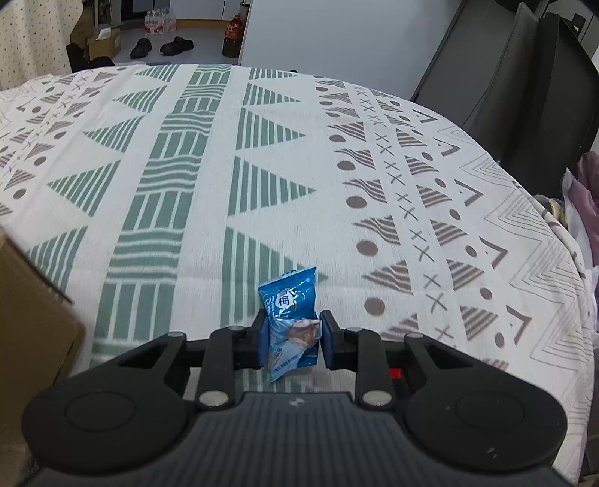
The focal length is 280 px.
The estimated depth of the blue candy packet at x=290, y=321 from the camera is 0.13 m.
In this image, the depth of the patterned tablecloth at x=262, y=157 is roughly 0.25 m.
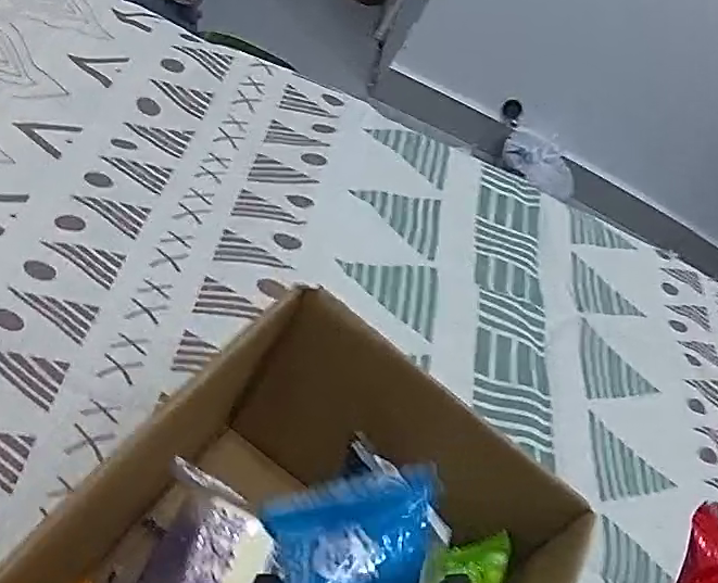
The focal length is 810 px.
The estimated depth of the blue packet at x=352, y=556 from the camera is 0.13 m.
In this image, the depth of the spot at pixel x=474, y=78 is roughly 1.60 m.
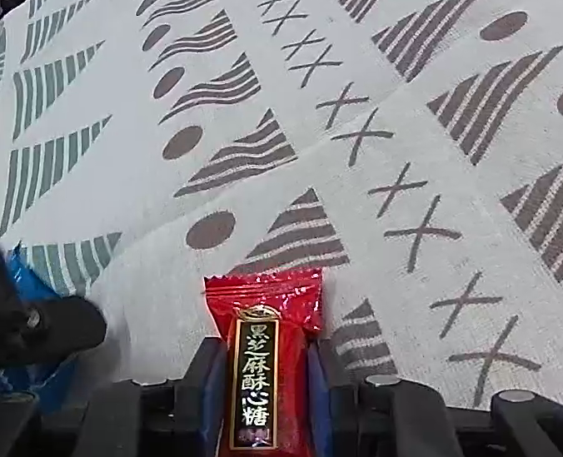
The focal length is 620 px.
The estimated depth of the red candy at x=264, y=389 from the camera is 0.13 m.
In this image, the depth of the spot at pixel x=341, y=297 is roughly 0.17 m.
